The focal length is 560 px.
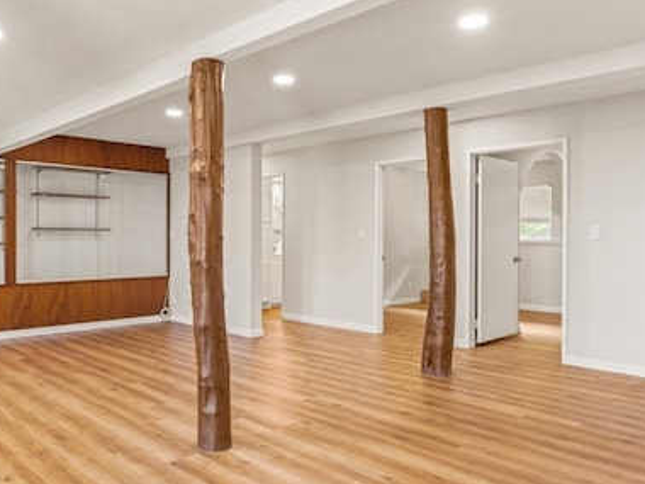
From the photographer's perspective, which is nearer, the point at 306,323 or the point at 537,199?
the point at 306,323

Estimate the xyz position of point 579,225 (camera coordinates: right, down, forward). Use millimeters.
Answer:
(2372, -158, 5331)

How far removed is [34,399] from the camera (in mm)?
4004

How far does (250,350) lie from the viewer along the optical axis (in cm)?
583

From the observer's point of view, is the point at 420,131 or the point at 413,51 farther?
the point at 420,131

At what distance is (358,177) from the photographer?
280 inches

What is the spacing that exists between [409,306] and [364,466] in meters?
6.66

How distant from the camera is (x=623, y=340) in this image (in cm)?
506

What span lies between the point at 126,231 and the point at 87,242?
55 centimetres

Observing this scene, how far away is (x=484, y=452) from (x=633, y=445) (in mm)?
898

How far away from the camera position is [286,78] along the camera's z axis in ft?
14.1

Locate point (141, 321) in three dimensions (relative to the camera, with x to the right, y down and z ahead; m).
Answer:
(-2.54, 1.12, 7.63)

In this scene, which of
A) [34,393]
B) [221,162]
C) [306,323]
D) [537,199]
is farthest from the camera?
[537,199]

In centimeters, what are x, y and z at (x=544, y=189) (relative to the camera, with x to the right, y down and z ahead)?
(360, -86, 935)

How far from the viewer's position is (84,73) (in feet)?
13.2

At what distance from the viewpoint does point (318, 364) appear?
5.23 metres

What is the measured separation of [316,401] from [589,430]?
176 cm

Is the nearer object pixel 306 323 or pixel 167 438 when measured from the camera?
pixel 167 438

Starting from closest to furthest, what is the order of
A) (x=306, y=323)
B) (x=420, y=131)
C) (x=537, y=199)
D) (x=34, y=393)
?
(x=34, y=393) < (x=420, y=131) < (x=306, y=323) < (x=537, y=199)

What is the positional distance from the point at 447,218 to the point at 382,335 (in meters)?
2.28

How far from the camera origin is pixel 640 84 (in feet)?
15.2

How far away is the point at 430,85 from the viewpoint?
15.1 ft

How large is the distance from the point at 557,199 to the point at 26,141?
305 inches
